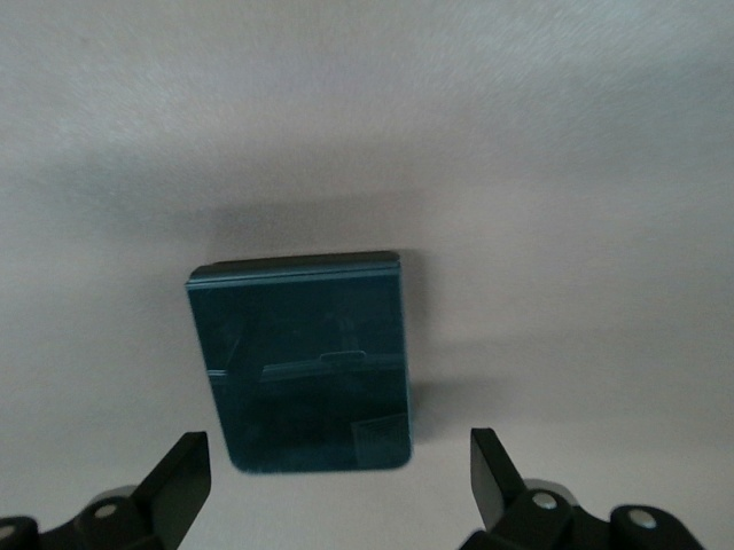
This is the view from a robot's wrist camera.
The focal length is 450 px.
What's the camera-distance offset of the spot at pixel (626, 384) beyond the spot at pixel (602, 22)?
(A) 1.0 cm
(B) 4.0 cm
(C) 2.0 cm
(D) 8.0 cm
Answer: (B)
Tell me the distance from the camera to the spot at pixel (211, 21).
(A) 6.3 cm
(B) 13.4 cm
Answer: (B)
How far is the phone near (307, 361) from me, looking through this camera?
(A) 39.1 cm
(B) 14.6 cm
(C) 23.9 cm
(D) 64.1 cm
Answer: (B)
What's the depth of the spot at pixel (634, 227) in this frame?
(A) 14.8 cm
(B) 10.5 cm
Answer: (A)
